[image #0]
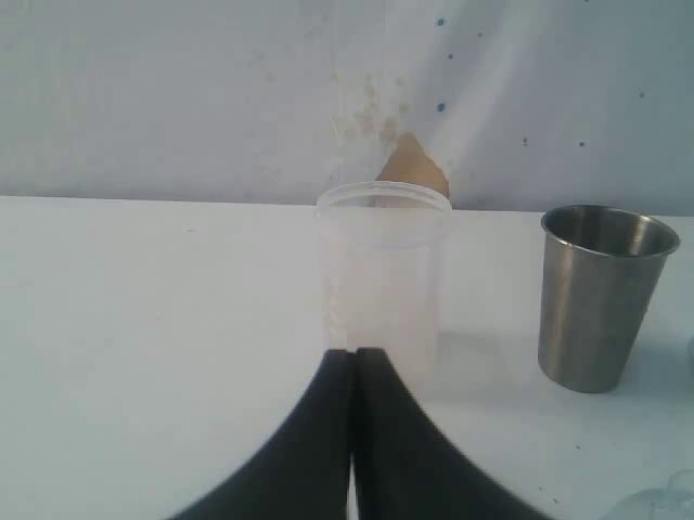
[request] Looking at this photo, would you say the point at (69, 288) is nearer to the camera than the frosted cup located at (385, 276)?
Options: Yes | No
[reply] No
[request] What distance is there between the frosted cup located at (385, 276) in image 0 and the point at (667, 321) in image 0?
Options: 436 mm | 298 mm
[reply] 298 mm
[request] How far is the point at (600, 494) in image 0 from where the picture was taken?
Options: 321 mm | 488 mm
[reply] 321 mm
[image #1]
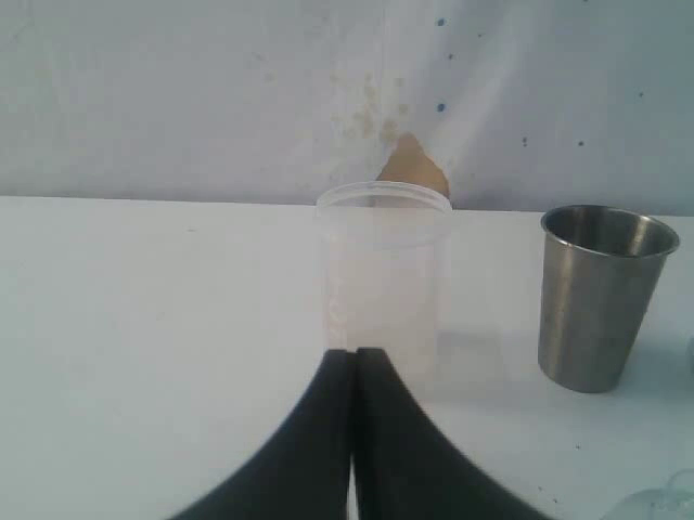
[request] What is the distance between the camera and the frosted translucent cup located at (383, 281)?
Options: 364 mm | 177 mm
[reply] 364 mm
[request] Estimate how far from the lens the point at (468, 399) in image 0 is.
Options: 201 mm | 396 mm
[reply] 396 mm
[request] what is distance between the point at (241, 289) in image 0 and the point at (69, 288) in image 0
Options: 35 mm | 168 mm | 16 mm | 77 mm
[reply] 168 mm
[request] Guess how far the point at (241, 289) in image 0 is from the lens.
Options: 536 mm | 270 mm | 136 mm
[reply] 536 mm
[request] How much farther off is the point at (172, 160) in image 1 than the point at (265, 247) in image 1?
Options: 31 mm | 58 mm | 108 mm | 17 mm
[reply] 108 mm
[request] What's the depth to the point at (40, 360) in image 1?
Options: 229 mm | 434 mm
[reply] 434 mm
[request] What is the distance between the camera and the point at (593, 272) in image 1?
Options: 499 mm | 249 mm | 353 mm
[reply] 353 mm
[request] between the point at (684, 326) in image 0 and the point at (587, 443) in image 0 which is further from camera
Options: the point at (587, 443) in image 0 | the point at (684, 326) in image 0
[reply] the point at (684, 326) in image 0
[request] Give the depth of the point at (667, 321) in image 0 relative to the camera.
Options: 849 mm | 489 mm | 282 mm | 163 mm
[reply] 489 mm
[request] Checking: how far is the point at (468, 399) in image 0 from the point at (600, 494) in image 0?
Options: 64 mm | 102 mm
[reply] 102 mm
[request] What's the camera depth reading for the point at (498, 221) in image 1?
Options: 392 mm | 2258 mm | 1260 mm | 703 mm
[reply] 703 mm
